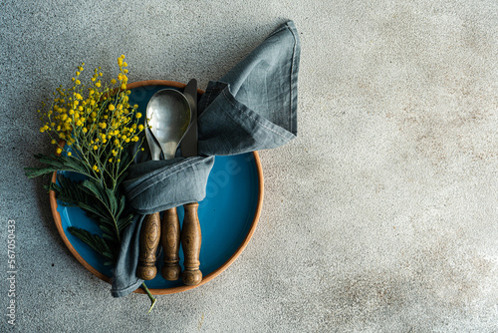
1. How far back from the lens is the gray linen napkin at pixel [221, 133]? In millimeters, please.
491 mm
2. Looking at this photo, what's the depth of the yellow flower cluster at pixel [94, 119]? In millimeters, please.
447 mm
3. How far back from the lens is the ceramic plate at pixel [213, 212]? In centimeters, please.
52.2 cm
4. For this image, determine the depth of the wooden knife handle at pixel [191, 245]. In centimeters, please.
47.3 cm
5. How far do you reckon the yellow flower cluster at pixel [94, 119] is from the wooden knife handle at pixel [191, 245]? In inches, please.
6.7 in
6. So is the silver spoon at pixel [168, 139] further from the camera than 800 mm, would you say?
No
